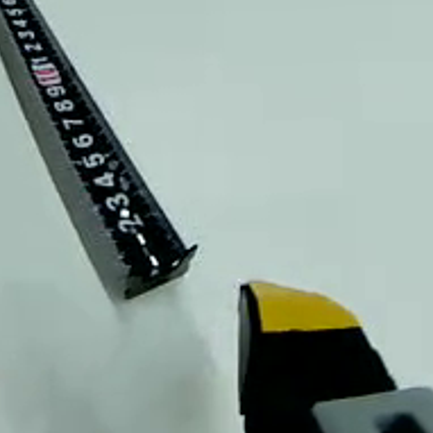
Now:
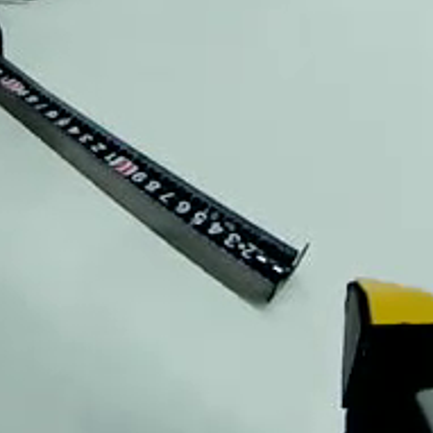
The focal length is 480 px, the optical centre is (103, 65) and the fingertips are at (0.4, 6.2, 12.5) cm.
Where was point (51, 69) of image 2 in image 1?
out of view
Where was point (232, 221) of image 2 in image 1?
[129, 179]
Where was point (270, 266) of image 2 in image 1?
[147, 253]
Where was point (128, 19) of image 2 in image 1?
out of view
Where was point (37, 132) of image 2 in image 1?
out of view
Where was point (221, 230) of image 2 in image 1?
[110, 184]
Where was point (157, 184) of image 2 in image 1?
[70, 106]
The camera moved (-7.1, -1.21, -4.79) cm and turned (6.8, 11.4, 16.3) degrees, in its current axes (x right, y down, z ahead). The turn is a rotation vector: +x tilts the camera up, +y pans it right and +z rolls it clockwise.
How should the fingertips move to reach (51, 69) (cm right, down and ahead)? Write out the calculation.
Match in image 1: out of view, so can't triangulate
Depth by eye ≈ 33.2 cm
Right of the camera = (x − centre x) × depth ÷ focal length = (51 − 103) × 33.2 ÷ 480 = -3.6 cm
Down from the camera = (y − centre y) × depth ÷ focal length = (69 − 65) × 33.2 ÷ 480 = 0.3 cm
From the fingertips = (right, down, depth) − fingertips = (-3.6, 0.3, 33.2) − (0.4, 6.2, 12.5) = (-4.0, -5.9, 20.7) cm
Would the fingertips close on that exact spot? no
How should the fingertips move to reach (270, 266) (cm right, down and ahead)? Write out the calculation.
Match in image 1: (147, 253)
Lens distortion: too large to triangulate
Depth by eye ≈ 19.1 cm
Right of the camera ≈ 7.4 cm
Down from the camera ≈ 8.9 cm
From the fingertips = (right, down, depth) − fingertips = (7.4, 8.9, 19.1) − (0.4, 6.2, 12.5) = (7.0, 2.7, 6.6) cm
Would the fingertips close on that exact spot? no
